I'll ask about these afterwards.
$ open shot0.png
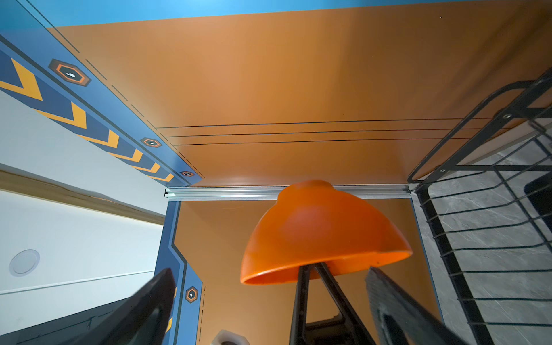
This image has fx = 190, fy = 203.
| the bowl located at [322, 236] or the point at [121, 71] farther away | point at [121, 71] |
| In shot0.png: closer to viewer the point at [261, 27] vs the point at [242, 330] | point at [261, 27] |
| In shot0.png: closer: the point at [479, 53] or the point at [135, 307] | point at [135, 307] |
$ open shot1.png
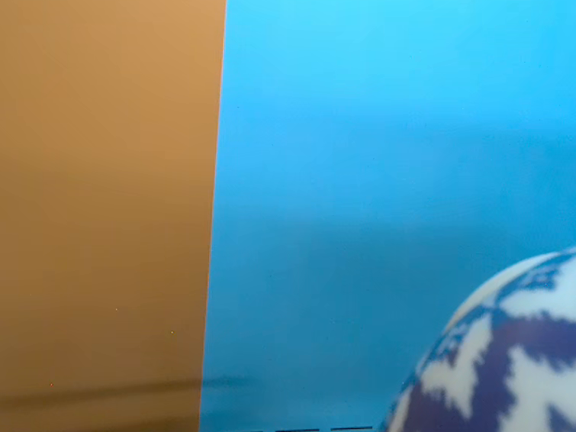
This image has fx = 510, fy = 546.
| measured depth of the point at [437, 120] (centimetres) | 30.5 |
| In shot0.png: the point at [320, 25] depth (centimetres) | 23.0 |
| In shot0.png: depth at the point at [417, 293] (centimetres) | 61.9 |
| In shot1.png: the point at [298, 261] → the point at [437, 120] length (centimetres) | 12.3 |
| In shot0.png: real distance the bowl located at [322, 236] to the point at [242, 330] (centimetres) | 71.4 |
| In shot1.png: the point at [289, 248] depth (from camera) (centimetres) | 33.6 |
